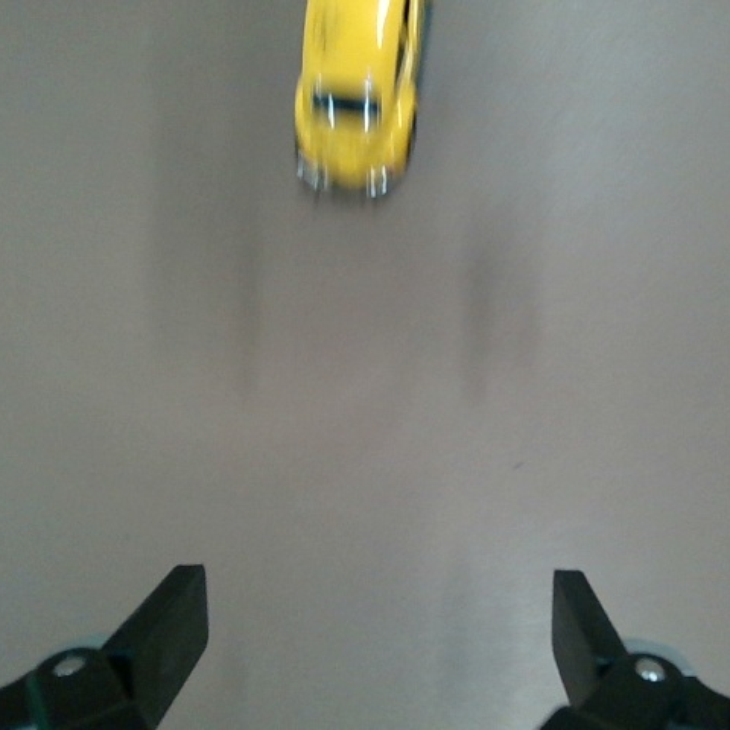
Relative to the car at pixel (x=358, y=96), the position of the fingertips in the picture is lower.
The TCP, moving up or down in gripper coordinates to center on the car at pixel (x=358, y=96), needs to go 149 millimetres up.
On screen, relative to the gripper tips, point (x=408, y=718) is lower.
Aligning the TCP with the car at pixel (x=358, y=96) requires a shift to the left.
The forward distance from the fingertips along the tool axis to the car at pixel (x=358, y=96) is 60 millimetres.
